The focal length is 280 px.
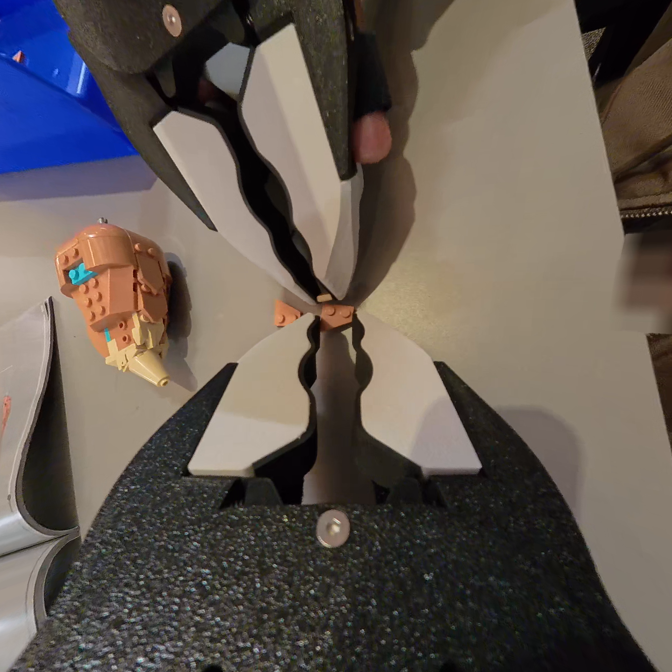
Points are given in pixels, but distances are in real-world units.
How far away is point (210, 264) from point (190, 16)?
121mm

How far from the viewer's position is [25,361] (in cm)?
22.3

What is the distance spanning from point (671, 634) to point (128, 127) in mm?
271

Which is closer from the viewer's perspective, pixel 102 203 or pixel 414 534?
pixel 414 534

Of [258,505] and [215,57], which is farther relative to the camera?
[215,57]

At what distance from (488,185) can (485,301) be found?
0.057 m

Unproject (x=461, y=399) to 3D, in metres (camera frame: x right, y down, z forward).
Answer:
(0.036, 0.018, 0.081)

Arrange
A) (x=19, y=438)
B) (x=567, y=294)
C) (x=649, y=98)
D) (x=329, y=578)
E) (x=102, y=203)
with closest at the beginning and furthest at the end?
(x=329, y=578)
(x=567, y=294)
(x=649, y=98)
(x=19, y=438)
(x=102, y=203)

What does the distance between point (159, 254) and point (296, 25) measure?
144 mm

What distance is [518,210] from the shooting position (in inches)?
5.17

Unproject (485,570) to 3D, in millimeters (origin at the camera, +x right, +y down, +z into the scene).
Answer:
(24, 37, 45)

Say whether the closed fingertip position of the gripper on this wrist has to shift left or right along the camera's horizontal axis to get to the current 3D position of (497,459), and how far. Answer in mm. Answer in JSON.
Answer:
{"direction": "right", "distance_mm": 38}

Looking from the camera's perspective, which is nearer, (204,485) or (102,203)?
(204,485)

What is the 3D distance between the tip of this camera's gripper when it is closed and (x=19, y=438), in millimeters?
229

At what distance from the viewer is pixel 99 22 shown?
0.279ft

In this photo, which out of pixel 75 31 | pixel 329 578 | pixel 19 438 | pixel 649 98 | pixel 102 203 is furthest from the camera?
pixel 102 203

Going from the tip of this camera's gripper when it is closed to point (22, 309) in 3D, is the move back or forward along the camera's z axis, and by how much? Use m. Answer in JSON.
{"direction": "forward", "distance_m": 0.098}

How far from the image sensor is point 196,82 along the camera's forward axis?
0.102 metres

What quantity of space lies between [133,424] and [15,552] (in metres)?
0.125

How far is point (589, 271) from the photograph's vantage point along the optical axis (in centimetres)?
12.0

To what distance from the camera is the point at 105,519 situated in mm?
55

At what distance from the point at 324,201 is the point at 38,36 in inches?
16.57

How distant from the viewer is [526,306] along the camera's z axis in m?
0.126

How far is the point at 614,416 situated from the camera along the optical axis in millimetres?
112

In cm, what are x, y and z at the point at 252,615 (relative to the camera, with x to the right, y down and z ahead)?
(-1.2, 4.0, 4.1)

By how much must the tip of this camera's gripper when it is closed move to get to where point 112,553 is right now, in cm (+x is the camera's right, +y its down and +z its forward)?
(-3.9, 4.8, -9.4)

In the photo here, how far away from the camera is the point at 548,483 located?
60mm
